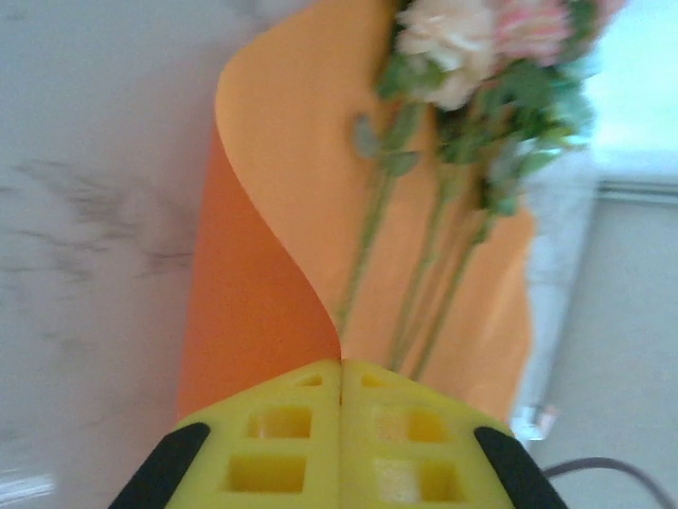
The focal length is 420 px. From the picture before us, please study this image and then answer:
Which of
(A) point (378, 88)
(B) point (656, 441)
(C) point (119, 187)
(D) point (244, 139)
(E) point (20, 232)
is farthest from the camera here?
(B) point (656, 441)

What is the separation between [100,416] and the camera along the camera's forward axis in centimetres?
18.5

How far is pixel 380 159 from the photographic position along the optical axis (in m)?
0.286

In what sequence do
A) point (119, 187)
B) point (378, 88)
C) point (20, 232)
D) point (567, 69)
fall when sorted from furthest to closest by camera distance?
point (567, 69), point (378, 88), point (119, 187), point (20, 232)

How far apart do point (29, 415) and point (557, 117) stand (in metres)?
0.469

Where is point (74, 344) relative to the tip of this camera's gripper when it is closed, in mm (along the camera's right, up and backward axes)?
(-111, -9, -77)

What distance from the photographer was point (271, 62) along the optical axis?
0.704 feet

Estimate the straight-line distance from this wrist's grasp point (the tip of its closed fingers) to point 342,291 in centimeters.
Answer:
18.6

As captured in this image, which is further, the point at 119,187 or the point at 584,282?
the point at 584,282

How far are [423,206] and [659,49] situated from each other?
1.112ft

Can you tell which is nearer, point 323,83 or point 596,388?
point 323,83

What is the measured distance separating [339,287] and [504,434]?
0.217 metres

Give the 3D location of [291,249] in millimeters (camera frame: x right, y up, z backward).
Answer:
(-27, 2, -245)

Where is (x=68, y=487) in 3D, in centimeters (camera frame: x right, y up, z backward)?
(-11.9, -10.3, -18.1)

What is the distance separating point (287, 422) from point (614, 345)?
847 mm

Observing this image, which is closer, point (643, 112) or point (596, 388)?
point (643, 112)

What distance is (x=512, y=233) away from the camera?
1.582 ft

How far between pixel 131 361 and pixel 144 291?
3.3 cm

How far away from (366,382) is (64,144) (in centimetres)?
15.0

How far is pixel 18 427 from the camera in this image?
163mm

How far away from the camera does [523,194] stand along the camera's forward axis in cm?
51.0

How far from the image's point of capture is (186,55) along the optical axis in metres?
0.185

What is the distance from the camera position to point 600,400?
0.729 m

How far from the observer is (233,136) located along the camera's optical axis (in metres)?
0.205

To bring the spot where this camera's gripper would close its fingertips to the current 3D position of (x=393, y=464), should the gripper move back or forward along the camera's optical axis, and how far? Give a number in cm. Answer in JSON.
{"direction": "back", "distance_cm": 3.6}

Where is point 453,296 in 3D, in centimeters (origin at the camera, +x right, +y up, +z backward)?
(11.4, -4.3, -40.7)

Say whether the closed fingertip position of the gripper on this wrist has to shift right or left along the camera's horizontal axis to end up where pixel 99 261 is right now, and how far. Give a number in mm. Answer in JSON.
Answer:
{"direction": "left", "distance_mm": 102}
